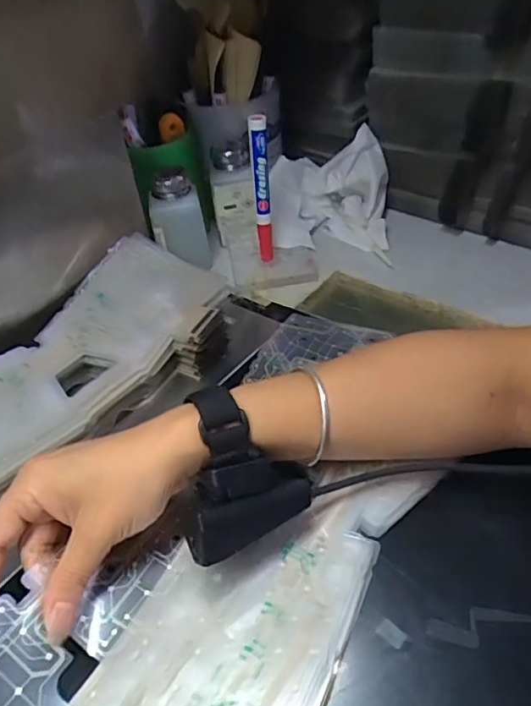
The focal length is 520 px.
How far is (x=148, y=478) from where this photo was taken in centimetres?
27.4

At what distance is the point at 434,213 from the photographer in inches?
22.63

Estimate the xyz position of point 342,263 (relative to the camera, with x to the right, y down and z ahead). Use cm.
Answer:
(8.1, -9.5, 54.9)

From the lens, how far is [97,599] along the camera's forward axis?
11.31 inches

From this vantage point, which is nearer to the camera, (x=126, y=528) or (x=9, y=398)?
(x=126, y=528)

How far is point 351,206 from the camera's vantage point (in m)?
0.592

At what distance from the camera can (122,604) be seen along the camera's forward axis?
0.941 feet

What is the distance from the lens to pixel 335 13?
0.547 m

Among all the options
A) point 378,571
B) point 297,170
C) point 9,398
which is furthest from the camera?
point 297,170

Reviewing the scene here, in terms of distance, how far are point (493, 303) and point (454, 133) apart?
0.555 feet

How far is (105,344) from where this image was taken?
0.433 meters

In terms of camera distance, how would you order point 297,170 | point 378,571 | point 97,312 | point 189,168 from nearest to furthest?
1. point 378,571
2. point 97,312
3. point 189,168
4. point 297,170

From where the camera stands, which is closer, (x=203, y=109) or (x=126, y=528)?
(x=126, y=528)

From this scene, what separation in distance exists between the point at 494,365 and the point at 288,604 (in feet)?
0.588

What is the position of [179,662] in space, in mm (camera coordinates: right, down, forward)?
(-43, 156, 260)

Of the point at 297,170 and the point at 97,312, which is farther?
the point at 297,170

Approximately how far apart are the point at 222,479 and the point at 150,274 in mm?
271

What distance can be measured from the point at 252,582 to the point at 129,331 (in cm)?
24.1

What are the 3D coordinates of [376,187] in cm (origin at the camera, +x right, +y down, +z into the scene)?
(12.3, -18.5, 57.9)

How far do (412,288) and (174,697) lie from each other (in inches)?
15.55

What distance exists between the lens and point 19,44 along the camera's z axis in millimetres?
545

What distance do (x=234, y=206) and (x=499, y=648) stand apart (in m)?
0.457

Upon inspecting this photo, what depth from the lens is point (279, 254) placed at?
0.553 metres
